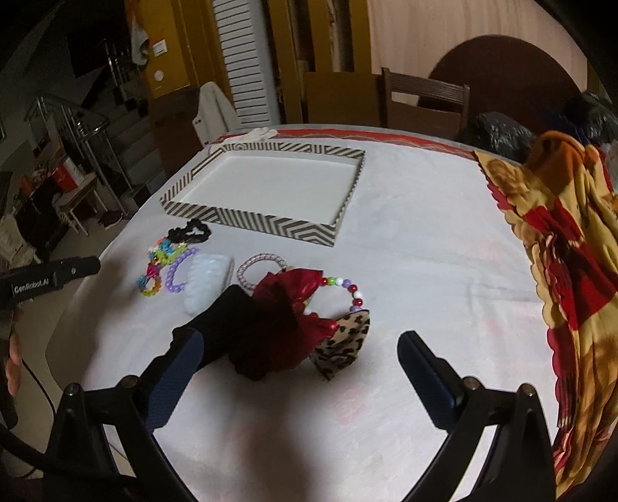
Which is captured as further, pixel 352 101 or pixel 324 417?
pixel 352 101

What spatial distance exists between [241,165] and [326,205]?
24.2 cm

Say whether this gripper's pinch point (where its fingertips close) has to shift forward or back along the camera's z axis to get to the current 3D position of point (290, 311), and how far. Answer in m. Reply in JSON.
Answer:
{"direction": "forward", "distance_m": 0.075}

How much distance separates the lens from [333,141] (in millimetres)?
517

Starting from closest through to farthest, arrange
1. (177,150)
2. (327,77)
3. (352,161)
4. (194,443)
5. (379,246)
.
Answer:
1. (194,443)
2. (379,246)
3. (352,161)
4. (327,77)
5. (177,150)

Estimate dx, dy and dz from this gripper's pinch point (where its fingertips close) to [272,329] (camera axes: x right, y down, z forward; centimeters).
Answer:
(-2.5, 2.3, 8.2)

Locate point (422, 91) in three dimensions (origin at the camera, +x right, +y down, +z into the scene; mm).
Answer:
(505, -702, 667)

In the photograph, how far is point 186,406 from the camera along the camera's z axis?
0.19m

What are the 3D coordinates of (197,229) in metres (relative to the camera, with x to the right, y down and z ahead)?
(-0.163, -0.057, 0.355)

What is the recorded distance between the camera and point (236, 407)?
0.623 ft

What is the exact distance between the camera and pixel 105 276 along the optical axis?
12.62 inches

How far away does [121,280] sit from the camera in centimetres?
30.8

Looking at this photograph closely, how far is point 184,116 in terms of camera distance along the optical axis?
35.67 inches

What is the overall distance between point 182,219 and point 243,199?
4.52 inches

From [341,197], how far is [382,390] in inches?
11.24

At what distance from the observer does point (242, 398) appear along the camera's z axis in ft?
0.64

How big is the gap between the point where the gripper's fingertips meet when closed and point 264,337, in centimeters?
9.1

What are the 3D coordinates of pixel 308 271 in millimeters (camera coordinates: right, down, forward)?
(10, 7, 231)

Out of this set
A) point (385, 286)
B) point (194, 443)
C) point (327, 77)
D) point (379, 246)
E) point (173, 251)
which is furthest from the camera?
point (327, 77)

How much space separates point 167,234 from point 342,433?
0.35m

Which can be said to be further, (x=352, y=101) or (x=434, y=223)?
(x=352, y=101)

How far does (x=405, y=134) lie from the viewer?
53.3cm

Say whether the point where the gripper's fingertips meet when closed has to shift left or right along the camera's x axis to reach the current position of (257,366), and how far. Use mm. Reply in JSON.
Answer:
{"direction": "left", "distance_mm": 39}

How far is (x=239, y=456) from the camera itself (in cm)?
15.8

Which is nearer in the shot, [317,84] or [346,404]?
[346,404]

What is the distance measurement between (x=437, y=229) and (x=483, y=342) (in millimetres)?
178

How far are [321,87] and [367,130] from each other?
0.51 metres
